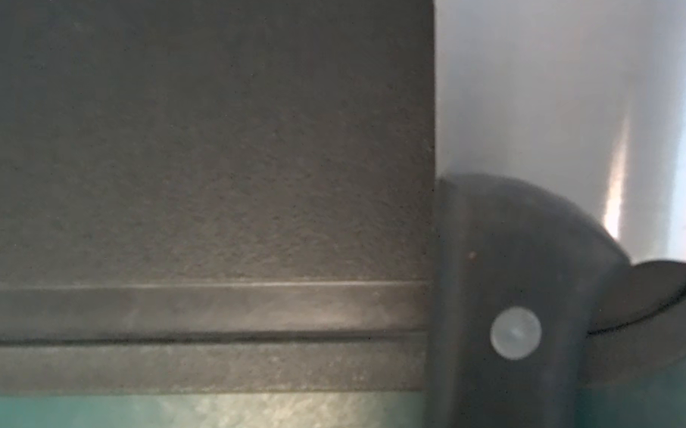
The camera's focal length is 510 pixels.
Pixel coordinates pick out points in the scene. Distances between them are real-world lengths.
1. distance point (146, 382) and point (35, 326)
0.023 m
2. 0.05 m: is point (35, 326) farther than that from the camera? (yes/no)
yes
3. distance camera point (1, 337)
0.120 m
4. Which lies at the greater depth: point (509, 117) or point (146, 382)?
point (146, 382)
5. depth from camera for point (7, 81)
0.115 m
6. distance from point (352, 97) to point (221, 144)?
0.026 m
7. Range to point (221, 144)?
0.106 m
